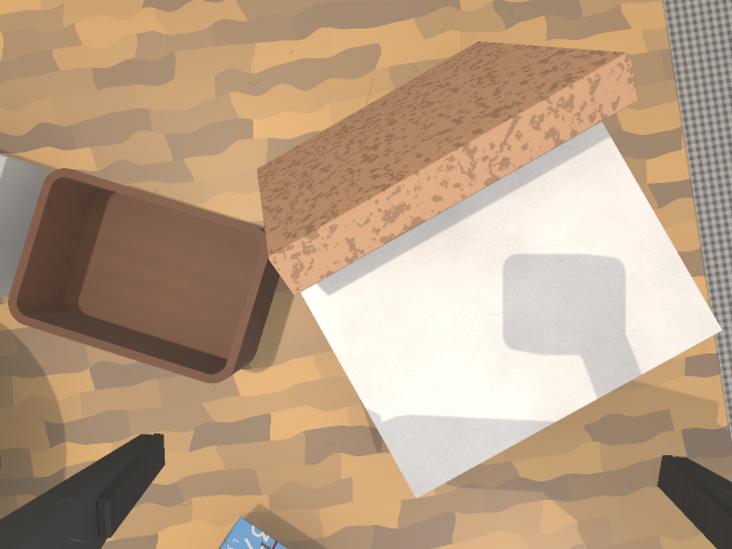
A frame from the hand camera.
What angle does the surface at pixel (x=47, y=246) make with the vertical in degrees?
0
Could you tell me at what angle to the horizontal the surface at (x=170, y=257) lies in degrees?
0
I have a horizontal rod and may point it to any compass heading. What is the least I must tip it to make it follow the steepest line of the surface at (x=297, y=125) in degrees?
0
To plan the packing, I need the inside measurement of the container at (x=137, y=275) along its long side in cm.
8.7
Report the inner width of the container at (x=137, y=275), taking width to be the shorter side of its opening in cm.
5.7
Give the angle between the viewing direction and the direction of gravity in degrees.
2
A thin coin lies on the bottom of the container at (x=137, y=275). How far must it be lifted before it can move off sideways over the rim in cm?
2.9
